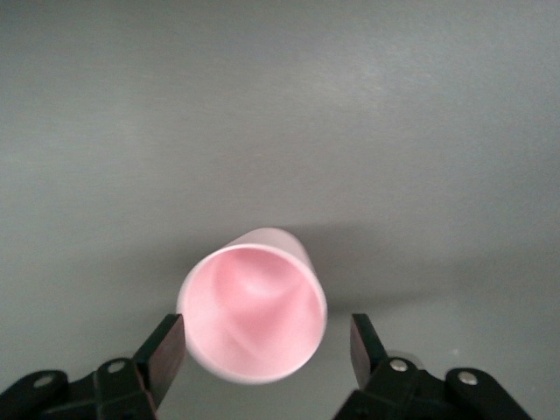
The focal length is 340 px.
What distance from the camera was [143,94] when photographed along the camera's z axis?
0.24m

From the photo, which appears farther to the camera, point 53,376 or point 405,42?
point 405,42

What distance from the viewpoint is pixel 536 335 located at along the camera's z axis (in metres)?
0.25

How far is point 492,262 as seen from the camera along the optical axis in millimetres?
247

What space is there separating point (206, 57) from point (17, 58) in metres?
0.14

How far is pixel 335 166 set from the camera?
24.3 centimetres

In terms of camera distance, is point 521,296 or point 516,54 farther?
point 521,296

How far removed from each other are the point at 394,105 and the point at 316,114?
0.05 m

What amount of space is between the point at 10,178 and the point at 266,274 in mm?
210

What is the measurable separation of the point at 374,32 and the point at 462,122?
8.7 centimetres

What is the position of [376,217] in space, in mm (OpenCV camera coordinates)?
(69, 4, 247)

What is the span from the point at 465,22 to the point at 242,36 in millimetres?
151

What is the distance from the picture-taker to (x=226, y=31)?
0.768 ft

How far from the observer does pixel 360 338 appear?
129 millimetres

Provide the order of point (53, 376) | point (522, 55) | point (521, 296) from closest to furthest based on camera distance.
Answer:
1. point (53, 376)
2. point (522, 55)
3. point (521, 296)

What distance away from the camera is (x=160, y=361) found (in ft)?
0.42

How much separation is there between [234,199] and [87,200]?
11.3 cm

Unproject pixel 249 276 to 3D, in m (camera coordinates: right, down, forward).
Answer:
(-0.024, 0.048, 0.249)

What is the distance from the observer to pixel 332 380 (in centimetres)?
26.7

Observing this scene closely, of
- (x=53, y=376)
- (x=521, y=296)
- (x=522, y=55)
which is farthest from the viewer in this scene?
(x=521, y=296)

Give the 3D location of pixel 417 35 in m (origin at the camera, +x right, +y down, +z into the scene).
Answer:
(0.092, -0.119, 0.227)

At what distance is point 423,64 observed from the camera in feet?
0.75
